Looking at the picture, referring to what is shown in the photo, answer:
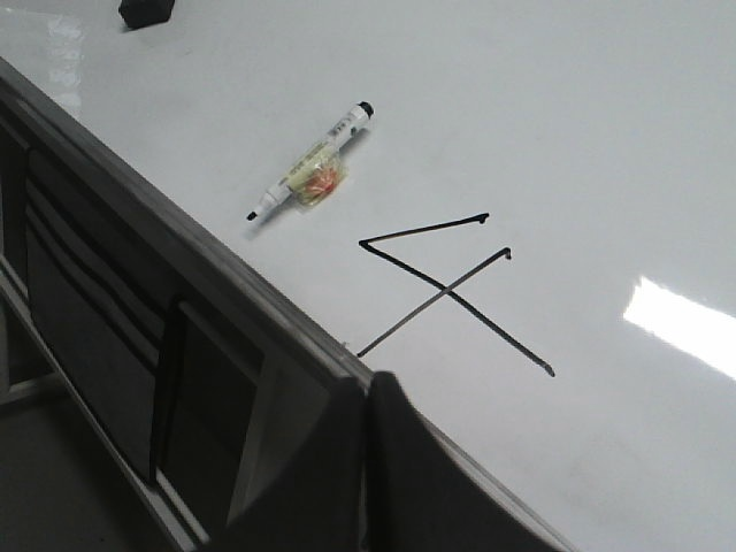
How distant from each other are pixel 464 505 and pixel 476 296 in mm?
297

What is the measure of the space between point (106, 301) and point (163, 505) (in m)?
0.265

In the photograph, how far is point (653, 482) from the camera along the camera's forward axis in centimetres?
28.5

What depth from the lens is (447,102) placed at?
0.450 metres

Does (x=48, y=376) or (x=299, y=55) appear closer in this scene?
(x=299, y=55)

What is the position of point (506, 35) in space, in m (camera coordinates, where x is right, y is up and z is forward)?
(0.110, 0.189, 0.467)

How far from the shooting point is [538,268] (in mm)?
359

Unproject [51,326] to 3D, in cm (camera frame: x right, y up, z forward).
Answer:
(-48.1, -9.3, 85.0)

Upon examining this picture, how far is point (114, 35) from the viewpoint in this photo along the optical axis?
64.0 cm

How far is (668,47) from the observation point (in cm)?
41.5

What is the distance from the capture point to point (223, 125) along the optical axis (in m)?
0.512

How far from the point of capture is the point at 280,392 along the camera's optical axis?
482 millimetres

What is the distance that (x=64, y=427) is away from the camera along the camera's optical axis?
1217 mm

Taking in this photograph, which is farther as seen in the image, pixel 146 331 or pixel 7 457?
pixel 7 457

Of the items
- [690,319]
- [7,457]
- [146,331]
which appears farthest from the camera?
[7,457]

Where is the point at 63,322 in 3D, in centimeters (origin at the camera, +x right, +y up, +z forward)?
(-43.7, -8.3, 80.3)

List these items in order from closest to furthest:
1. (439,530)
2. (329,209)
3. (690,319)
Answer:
(439,530) → (690,319) → (329,209)

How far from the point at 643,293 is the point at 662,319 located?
0.72 inches

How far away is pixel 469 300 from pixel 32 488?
1.165 metres

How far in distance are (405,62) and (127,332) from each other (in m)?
0.438

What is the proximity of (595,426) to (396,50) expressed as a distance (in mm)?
349

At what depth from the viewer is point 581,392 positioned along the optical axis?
31.5cm

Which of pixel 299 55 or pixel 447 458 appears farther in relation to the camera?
pixel 299 55
